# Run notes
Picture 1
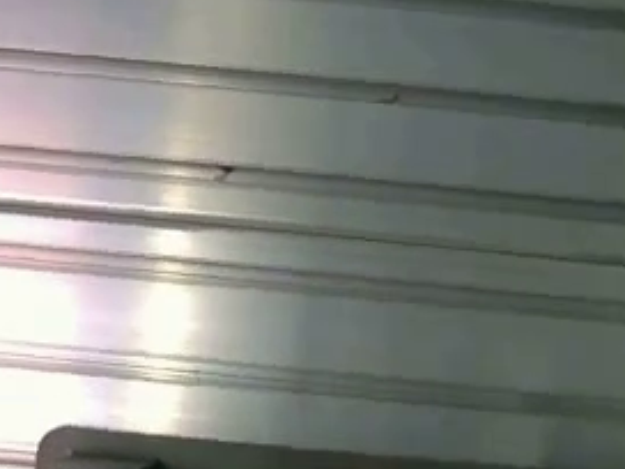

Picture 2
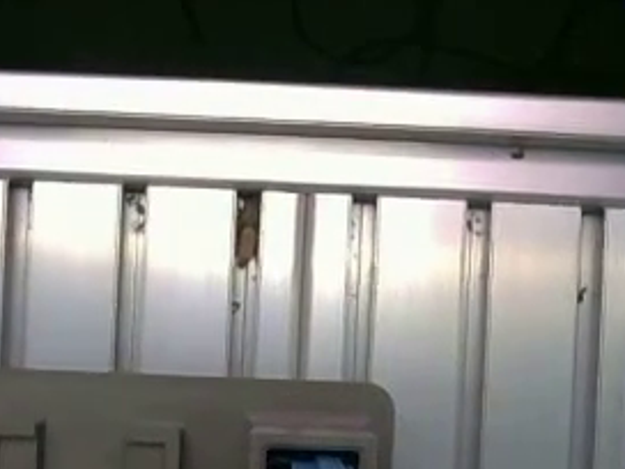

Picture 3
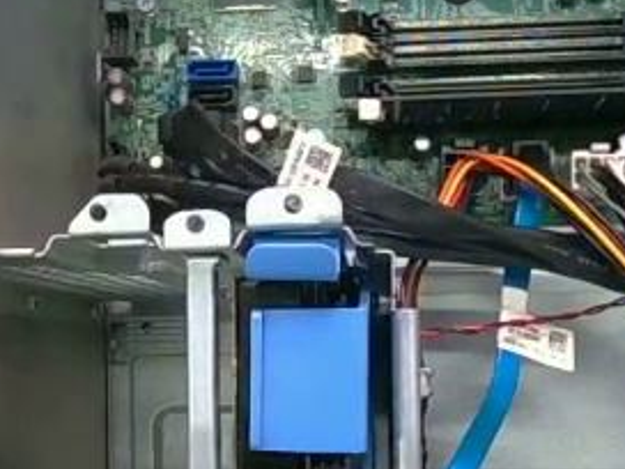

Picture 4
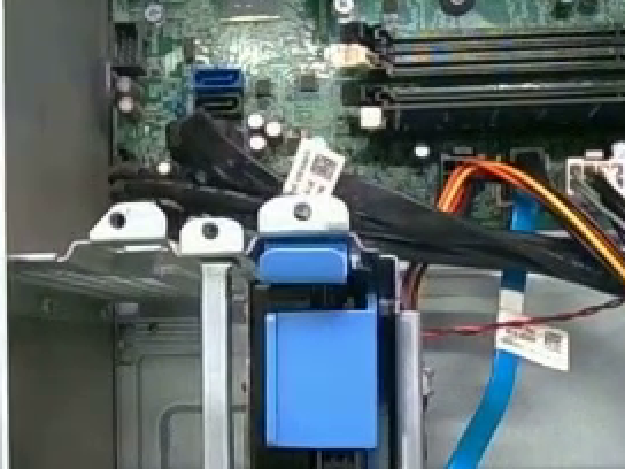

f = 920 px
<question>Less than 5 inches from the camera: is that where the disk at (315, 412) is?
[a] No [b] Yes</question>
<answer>[a] No</answer>
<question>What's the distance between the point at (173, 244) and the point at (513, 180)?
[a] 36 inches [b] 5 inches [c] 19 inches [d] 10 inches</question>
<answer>[b] 5 inches</answer>
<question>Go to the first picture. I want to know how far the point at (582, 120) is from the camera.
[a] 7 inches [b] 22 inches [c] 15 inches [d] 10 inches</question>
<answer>[c] 15 inches</answer>
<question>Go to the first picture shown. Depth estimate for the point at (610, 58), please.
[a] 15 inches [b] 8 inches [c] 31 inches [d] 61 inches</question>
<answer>[a] 15 inches</answer>
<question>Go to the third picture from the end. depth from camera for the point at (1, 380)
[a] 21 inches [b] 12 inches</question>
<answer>[b] 12 inches</answer>
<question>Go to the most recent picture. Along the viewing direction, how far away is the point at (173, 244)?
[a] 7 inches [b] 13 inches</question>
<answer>[a] 7 inches</answer>
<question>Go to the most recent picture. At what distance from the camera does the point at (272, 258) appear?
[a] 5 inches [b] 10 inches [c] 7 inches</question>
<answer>[c] 7 inches</answer>
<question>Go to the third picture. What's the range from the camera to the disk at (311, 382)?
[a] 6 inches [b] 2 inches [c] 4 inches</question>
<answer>[a] 6 inches</answer>
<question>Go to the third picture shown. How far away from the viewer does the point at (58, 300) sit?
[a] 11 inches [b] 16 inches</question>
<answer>[a] 11 inches</answer>
